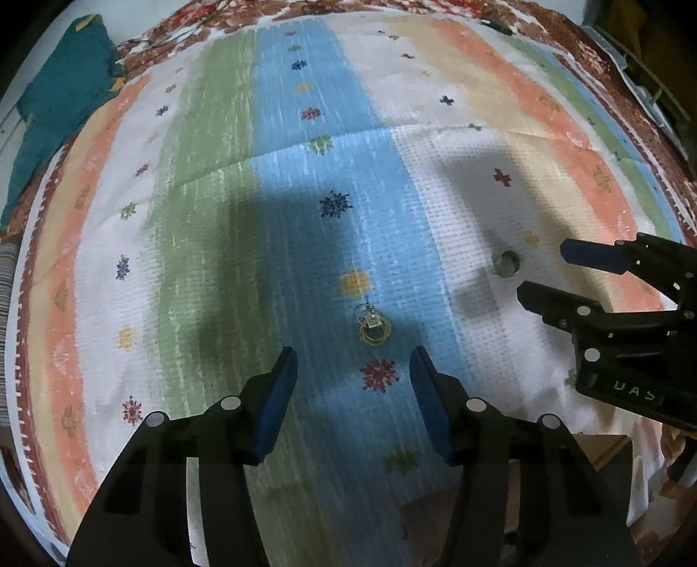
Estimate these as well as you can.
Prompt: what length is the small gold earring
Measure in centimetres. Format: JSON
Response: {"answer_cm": 2.6}

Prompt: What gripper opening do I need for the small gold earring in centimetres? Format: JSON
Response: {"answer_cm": 1.8}

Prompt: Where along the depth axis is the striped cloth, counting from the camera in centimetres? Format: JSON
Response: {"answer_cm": 18.7}

